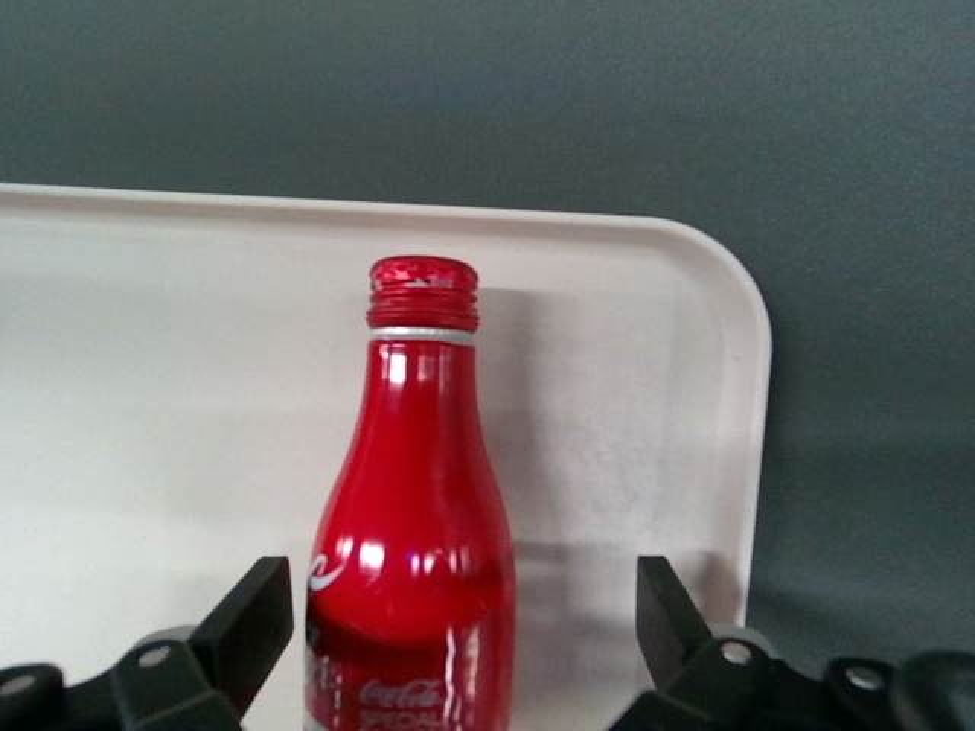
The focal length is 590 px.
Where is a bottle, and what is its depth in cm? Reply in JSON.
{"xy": [412, 574], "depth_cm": 13.4}
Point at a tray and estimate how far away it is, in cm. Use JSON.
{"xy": [185, 334], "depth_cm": 19.8}
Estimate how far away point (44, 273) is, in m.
0.207
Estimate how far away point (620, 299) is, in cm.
17.9
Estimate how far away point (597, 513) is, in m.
0.176
